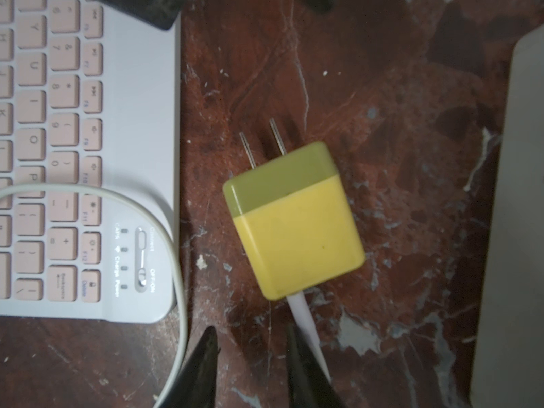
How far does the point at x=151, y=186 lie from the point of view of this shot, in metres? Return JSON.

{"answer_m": 0.101}

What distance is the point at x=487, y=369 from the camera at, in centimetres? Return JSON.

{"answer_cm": 10.4}

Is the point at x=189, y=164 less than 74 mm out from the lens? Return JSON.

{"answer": false}

